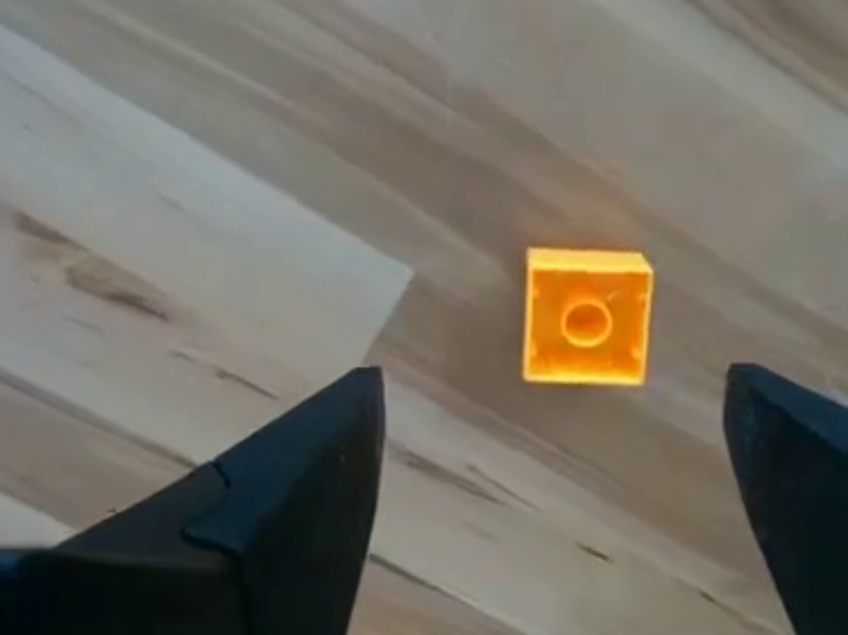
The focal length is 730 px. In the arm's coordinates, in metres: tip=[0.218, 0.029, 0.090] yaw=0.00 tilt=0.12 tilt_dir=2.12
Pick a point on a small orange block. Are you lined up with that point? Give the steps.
Small orange block: pixel (588, 316)
Spot straight below the gripper: (553, 262)
Gap right in the image ≈ 0.010 m
Gap up in the image ≈ -0.015 m
Image right, in the arm's axes = (cos(yaw), sin(yaw)) = (cos(0.00), sin(0.00)) = (1.000, 0.000)
Image up, in the arm's axes = (-sin(yaw), cos(yaw)) = (0.000, 1.000)
Move = gap right × image right + gap up × image up = 0.010 × (1.000, 0.000) + (-0.015) × (0.000, 1.000) = (0.010, -0.015) m
Target = tip + move = (0.218, 0.029) + (0.010, -0.015) = (0.228, 0.014) m
Distance to move = √(0.010² + (-0.015)²) = 0.018 m
Lined up (within 0.02 m)? 0.018 < 0.02, so yes
